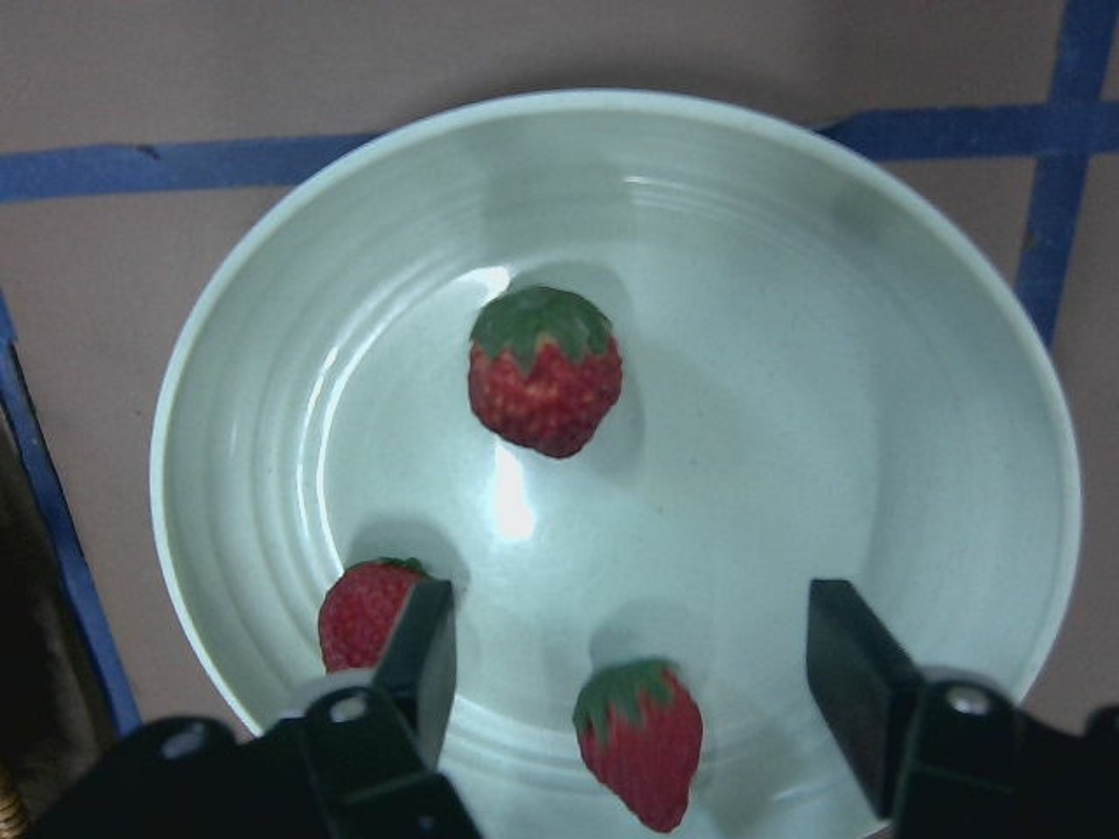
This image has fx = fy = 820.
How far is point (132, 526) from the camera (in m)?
0.212
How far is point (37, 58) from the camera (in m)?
0.166
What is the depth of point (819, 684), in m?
0.147
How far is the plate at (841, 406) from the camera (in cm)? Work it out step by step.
Physical size ~ 18.5 cm
Opposite edges: (152, 464), (1076, 464)
Size in pixels = 1076 - 152 = 924 px
Depth = focal length * physical size / size in pixels = 820 * 18.5 / 924 = 16.4 cm
